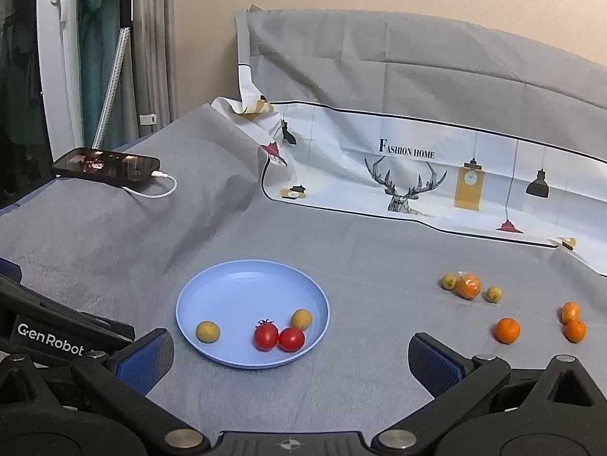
| the blue plate @ column 239, row 294 - width (centimetres) | 20 |
| the blue plate @ column 239, row 294 depth estimate (centimetres) | 50 |
| true distance the orange @ column 506, row 330 to the blue plate @ column 239, row 294 (centimetres) | 38 |
